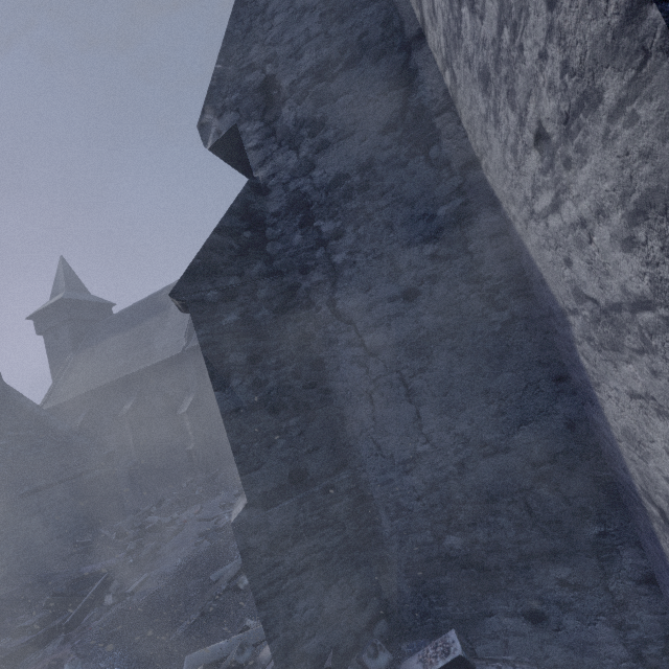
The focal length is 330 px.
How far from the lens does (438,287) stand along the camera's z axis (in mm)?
3541

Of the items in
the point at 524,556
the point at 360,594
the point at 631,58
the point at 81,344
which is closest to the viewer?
the point at 631,58

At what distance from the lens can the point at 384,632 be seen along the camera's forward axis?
3.63m

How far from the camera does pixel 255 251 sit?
13.4 feet

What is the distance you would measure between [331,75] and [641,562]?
5.84m

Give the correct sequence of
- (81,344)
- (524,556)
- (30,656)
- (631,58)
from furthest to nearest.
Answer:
(81,344) → (30,656) → (524,556) → (631,58)

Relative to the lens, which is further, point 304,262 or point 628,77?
point 304,262

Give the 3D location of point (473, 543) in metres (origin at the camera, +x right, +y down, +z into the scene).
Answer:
(1.42, 2.14, 3.43)

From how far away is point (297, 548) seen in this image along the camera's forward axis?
354 centimetres

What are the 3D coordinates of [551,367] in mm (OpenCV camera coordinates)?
(2061, 313, 3178)

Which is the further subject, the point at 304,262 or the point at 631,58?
the point at 304,262

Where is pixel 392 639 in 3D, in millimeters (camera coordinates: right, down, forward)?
(633, 3327, 3652)

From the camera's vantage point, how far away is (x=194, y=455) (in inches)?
666

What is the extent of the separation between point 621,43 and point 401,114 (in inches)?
116

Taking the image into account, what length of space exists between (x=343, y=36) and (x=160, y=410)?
66.3 feet

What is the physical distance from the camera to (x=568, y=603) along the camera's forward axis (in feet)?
10.3

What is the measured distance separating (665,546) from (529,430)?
114 centimetres

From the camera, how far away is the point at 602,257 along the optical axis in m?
1.74

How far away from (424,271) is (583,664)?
4.00 meters

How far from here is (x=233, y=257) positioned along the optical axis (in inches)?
157

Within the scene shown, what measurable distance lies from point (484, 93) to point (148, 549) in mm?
12786

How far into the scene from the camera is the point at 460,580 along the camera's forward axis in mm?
3475
